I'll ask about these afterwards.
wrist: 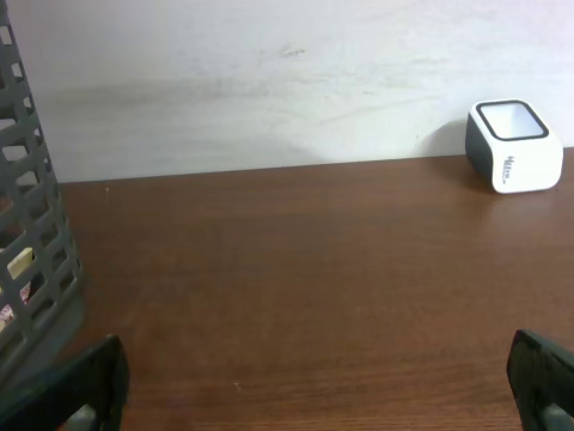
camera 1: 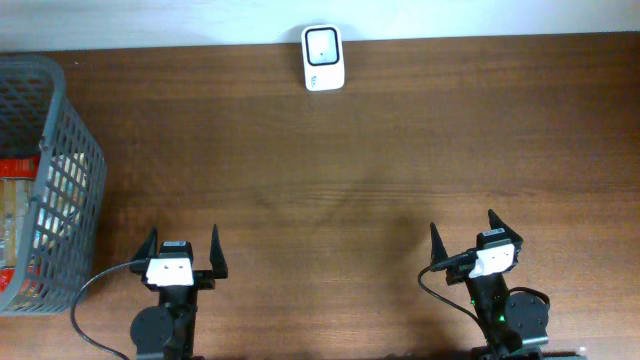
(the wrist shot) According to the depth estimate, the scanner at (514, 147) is 0.457m from the camera.
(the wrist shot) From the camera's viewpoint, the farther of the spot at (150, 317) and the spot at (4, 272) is the spot at (150, 317).
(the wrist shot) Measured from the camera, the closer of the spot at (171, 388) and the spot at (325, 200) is the spot at (171, 388).
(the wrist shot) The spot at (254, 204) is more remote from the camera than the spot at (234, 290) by 0.151m.
